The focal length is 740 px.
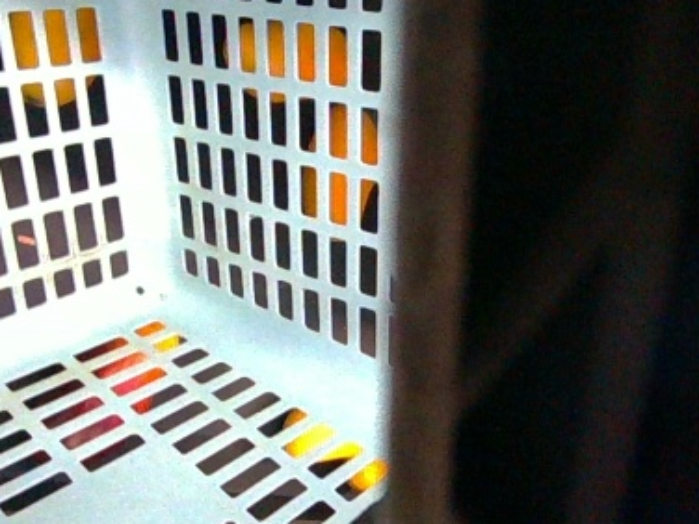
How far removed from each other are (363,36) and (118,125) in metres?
0.132

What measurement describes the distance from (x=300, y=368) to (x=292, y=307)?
26 mm

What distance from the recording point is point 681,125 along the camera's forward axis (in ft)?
0.241

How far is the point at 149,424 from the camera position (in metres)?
0.290

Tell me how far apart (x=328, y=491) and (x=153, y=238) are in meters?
0.155

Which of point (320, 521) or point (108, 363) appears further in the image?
point (108, 363)

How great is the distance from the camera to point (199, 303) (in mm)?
350

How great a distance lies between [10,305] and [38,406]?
0.047m

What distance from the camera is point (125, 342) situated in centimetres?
33.6

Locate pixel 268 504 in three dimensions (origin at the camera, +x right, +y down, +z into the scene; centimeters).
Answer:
(-2.8, 8.3, 25.6)

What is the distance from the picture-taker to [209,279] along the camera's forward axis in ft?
1.127

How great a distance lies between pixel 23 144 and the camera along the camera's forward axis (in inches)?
11.89

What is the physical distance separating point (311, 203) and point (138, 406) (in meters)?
0.106

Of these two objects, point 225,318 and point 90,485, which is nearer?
point 90,485

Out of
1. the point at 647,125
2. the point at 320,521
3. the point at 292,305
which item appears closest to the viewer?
the point at 647,125

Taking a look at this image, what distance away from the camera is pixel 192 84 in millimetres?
310

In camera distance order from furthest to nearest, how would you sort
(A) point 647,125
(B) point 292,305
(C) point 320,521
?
(B) point 292,305
(C) point 320,521
(A) point 647,125

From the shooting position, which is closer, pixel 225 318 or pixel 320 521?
pixel 320 521

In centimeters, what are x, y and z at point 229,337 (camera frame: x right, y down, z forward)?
(-5.2, 3.3, 33.1)

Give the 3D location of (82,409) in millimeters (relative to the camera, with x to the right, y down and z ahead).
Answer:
(-104, 58, 297)

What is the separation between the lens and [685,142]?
0.074 metres

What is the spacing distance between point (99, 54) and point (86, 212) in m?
0.068

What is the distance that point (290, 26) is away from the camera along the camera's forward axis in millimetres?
267
